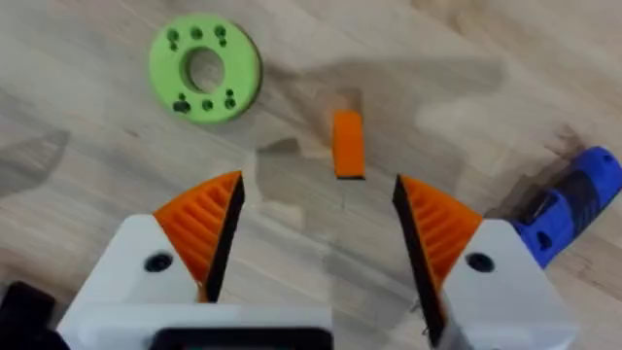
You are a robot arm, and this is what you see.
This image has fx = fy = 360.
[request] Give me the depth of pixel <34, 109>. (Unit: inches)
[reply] Roughly 12.4 inches.
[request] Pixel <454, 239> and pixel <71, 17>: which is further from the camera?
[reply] Pixel <71, 17> lies farther out.
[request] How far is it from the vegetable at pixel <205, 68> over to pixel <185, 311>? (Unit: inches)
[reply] About 9.8 inches apart.
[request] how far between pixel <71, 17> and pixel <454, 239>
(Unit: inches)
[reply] It comes to 13.5 inches.
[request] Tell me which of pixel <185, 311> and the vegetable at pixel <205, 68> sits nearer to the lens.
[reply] Pixel <185, 311>, it seems.
